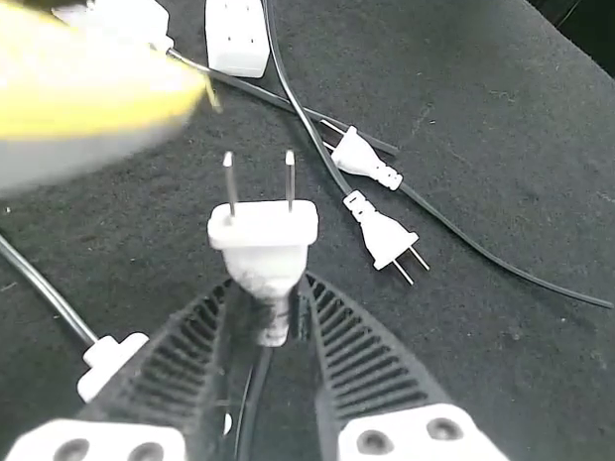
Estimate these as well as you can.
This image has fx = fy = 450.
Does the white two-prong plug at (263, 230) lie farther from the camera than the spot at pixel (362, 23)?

No

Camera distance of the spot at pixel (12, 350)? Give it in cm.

It's about 16.2 centimetres away.

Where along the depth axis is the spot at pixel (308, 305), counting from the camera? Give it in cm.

Maybe 11.1 centimetres.

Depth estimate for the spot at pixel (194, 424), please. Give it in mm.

About 78 millimetres from the camera.

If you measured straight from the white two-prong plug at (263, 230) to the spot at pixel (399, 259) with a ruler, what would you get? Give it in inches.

approx 5.5 inches

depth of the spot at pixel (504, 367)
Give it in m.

That's 0.217 metres.

